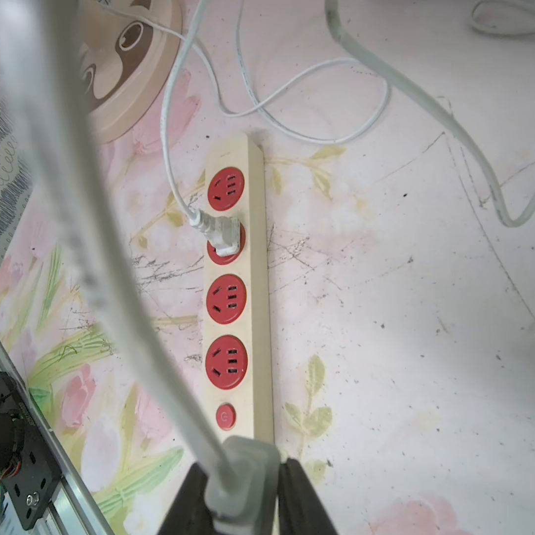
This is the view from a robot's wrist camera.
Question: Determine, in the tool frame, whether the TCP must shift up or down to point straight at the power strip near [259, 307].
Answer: Move the gripper down.

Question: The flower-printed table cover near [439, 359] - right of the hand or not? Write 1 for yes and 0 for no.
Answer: 1

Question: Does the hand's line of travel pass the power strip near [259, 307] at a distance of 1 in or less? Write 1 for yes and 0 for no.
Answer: 0

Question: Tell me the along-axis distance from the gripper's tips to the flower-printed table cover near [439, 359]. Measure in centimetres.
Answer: Looks like 10.1 cm.

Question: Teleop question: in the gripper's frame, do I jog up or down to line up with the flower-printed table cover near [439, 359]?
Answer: You'd move down.

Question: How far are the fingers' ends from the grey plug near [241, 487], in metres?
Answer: About 0.020 m.

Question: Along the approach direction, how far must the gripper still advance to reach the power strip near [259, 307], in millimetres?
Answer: It's 161 mm.

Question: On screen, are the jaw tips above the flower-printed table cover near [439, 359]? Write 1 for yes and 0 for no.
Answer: 0.

